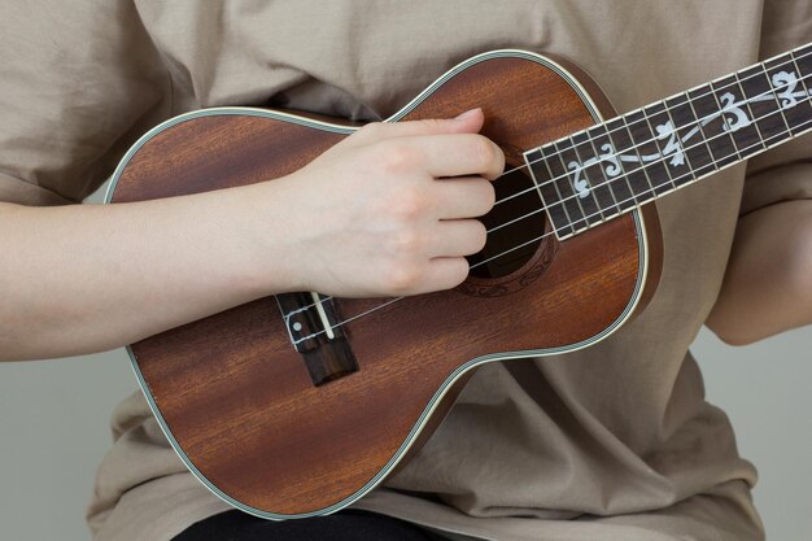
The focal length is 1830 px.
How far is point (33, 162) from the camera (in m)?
0.983
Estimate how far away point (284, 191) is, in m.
0.930
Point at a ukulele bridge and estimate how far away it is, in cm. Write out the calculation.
Pixel: (317, 336)
Opposite edges: (293, 293), (340, 376)
Apparent size = √((340 − 293)² + (376 − 293)²) = 95 px
Actual size ≈ 5.1 cm
Distance from the camera = focal length × actual size / apparent size = 1830 × 5.1 / 95 = 98.2 cm
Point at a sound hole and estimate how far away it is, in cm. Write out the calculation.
Pixel: (513, 232)
Opposite edges: (494, 276), (525, 169)
Apparent size = √((525 − 494)² + (276 − 169)²) = 111 px
Actual size ≈ 5.9 cm
Distance from the camera = focal length × actual size / apparent size = 1830 × 5.9 / 111 = 97.3 cm
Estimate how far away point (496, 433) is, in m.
1.007
